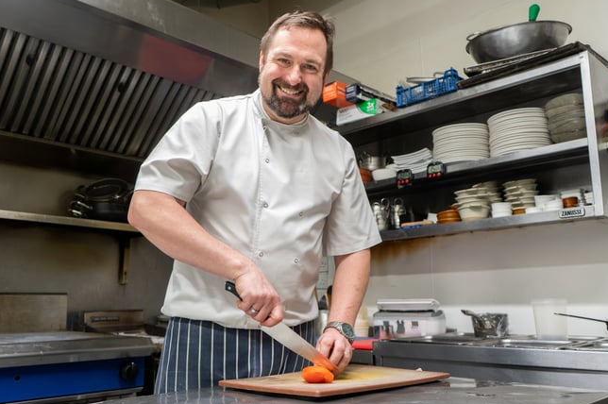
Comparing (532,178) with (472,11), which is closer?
(532,178)

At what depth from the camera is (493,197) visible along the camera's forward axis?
2.39 meters

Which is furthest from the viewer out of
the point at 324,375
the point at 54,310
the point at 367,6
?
the point at 367,6

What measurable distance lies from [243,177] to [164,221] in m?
0.26

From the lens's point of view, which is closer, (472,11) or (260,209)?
(260,209)

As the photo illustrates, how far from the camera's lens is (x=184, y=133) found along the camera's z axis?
1.34 meters

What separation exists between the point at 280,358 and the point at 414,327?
4.49ft

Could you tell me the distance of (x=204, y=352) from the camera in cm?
130

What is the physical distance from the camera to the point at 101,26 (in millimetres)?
2202

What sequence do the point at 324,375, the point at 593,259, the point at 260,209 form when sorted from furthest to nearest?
the point at 593,259 > the point at 260,209 > the point at 324,375

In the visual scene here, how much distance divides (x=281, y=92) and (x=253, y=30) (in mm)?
2920

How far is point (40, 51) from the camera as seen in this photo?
2.40m

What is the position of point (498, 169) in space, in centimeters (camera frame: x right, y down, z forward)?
(88, -15, 250)

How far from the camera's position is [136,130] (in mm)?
2951

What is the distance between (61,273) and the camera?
2.86 metres

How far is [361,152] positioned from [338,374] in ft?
6.88

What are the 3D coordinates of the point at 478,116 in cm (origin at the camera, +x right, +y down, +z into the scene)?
(86, -42, 274)

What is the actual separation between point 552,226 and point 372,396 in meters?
1.73

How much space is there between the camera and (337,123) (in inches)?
114

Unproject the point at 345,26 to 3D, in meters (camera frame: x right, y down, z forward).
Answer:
(0.27, -1.16, 3.66)

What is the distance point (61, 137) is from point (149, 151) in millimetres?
490

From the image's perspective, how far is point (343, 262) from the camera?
5.29 ft
